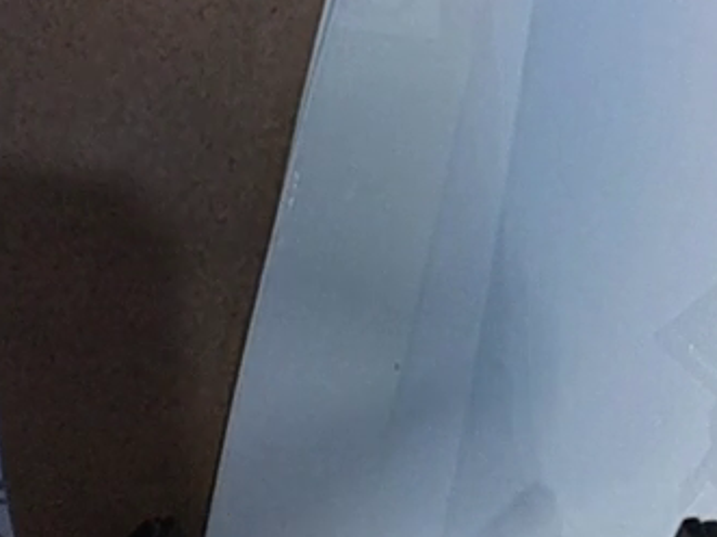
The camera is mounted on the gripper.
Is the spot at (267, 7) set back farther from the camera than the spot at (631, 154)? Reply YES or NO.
NO
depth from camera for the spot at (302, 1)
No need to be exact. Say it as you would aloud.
one hundred eleven millimetres
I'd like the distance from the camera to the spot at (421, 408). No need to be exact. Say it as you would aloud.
one hundred twenty-one millimetres
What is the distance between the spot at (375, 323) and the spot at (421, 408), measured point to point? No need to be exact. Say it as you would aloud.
seventeen millimetres
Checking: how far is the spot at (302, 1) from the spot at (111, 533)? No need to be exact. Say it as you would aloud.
eighty-eight millimetres
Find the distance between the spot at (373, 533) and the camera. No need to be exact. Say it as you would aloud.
one hundred nineteen millimetres
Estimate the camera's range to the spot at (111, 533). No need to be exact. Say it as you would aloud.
one hundred four millimetres
